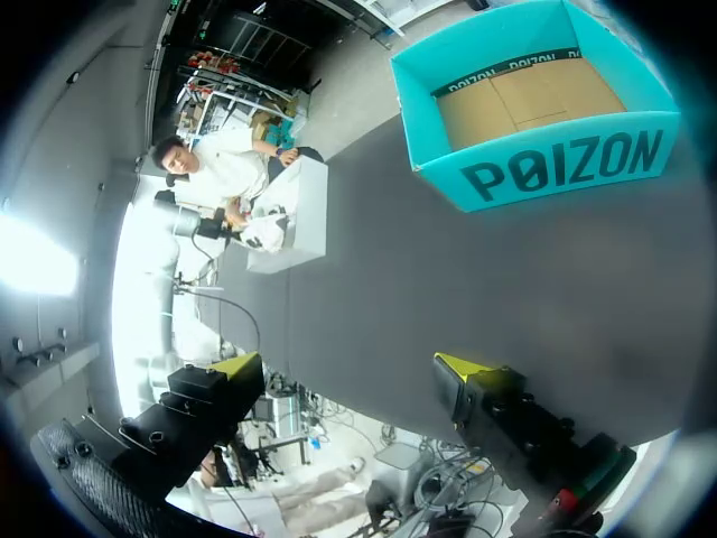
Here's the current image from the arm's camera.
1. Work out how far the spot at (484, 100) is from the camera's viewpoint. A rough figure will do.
31 cm
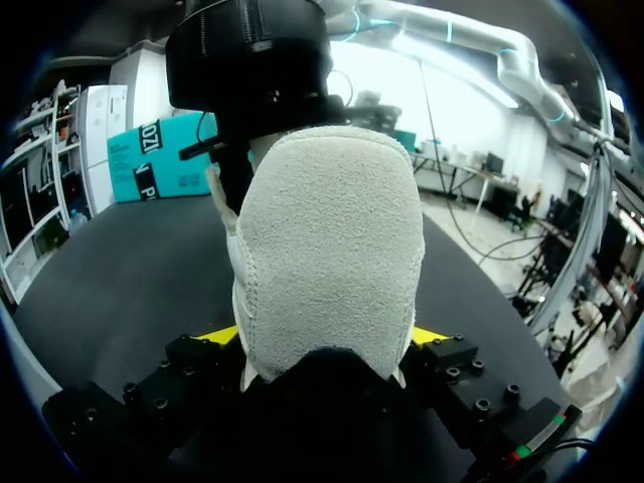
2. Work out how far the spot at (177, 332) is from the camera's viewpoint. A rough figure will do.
12 cm
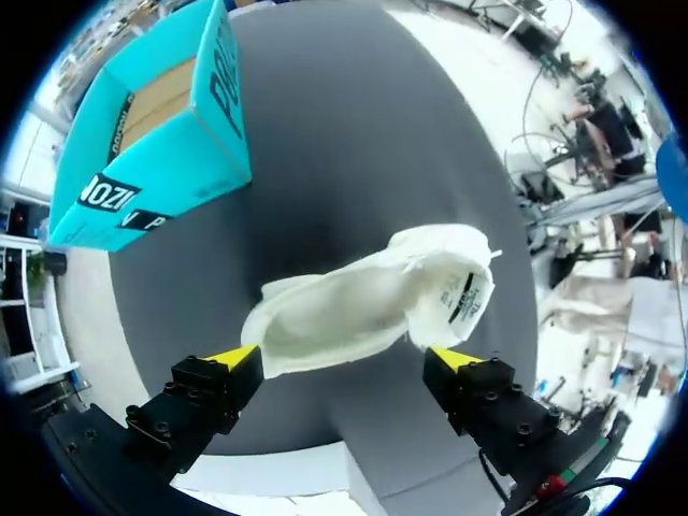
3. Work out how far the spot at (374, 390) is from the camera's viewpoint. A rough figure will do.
27 cm
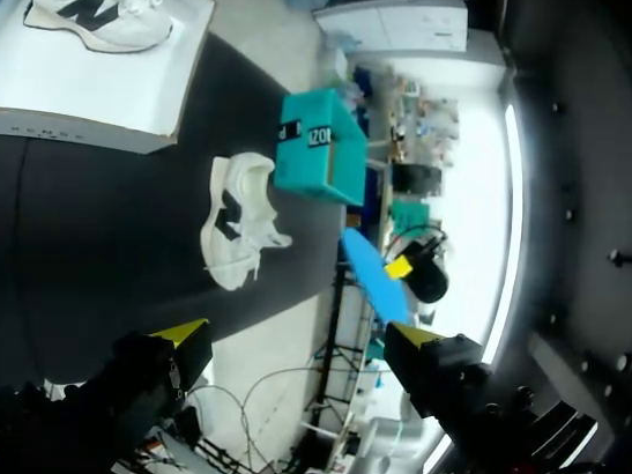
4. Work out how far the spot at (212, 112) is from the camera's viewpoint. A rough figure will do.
42 cm
